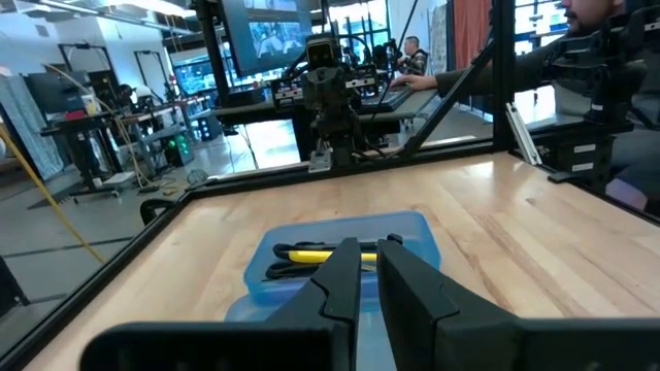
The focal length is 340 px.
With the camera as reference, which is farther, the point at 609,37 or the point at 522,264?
the point at 609,37

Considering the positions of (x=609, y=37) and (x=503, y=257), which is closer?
(x=503, y=257)

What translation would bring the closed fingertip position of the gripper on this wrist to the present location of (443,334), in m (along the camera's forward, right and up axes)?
(-0.053, 0.009, -0.006)

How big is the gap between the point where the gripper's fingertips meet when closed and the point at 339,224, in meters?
0.366

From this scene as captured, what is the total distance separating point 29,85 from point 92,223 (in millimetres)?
2011

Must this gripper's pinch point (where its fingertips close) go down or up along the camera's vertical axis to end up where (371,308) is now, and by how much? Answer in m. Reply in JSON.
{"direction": "down", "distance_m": 0.104}

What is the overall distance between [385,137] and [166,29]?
5.077m

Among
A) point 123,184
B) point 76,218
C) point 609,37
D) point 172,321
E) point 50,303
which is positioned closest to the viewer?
point 172,321

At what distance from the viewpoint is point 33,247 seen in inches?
113.67

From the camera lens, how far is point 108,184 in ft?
12.923

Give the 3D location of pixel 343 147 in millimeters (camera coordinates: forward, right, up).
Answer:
(754, 25, 93)

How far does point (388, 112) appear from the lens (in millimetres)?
1040

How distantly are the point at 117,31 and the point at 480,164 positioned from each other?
557.6 cm

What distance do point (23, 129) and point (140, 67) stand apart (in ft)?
5.186

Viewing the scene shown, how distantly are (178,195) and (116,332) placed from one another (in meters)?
0.802

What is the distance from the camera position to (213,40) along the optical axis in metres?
1.159

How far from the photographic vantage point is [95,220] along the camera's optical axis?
3321 mm

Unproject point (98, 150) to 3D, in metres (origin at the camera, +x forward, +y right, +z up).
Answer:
(4.153, -2.939, 0.480)

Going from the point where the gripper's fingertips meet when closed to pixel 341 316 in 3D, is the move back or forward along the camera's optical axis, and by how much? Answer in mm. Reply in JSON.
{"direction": "back", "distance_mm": 50}

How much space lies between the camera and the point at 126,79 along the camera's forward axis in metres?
4.695

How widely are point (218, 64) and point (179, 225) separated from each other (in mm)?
756

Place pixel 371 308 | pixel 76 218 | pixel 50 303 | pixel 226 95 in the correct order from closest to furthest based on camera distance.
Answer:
pixel 371 308 → pixel 226 95 → pixel 50 303 → pixel 76 218

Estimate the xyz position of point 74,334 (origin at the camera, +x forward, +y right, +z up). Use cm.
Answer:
(38.8, -30.3, -17.1)

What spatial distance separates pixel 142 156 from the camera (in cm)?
426.6

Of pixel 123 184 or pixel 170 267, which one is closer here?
pixel 170 267

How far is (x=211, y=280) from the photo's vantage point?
449 mm

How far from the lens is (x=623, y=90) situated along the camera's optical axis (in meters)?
0.720
